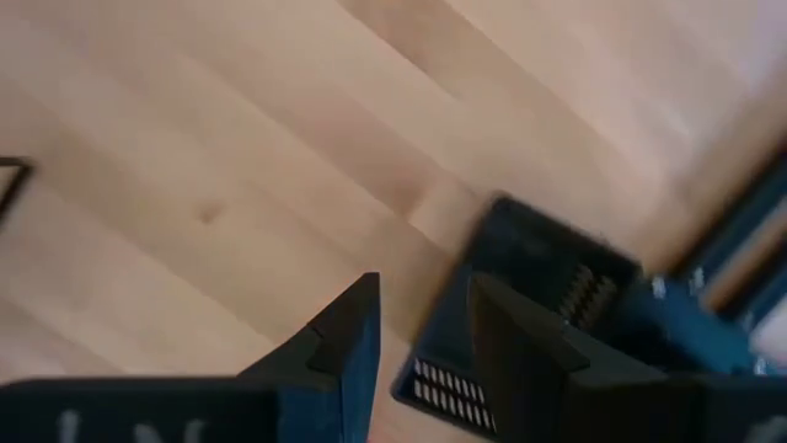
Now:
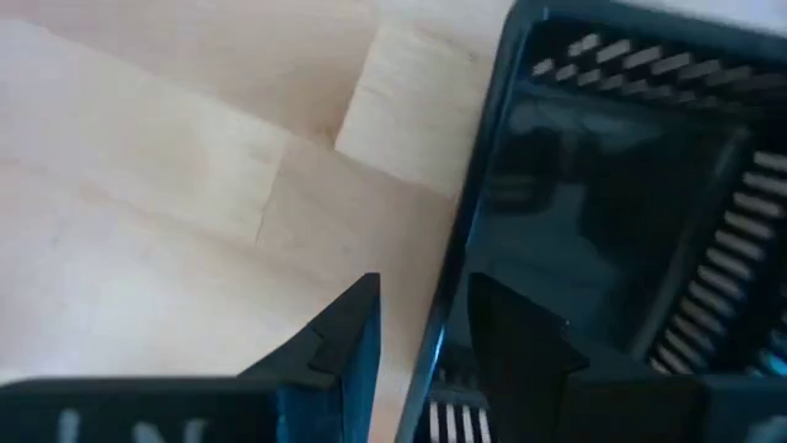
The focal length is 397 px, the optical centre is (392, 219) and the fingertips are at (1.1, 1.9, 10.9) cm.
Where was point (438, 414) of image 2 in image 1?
[430, 374]
